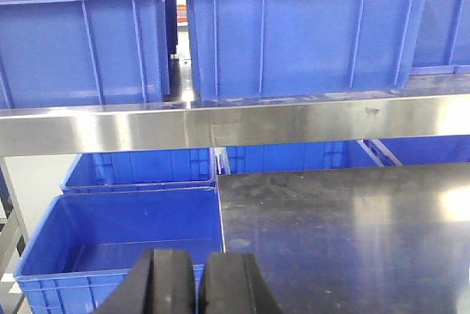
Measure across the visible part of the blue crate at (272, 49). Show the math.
Real size ~ 31.9 cm
Opposite edges: (191, 49), (413, 49)
Apparent size = 413 - 191 = 222 px
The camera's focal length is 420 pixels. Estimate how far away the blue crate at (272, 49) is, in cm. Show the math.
Depth = focal length * real size / apparent size = 420 * 31.9 / 222 = 60.4 cm
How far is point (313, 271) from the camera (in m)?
0.429
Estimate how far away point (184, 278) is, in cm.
10.5
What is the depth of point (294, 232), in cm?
48.9
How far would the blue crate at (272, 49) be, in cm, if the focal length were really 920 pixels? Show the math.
Depth = focal length * real size / apparent size = 920 * 31.9 / 222 = 132.2 cm
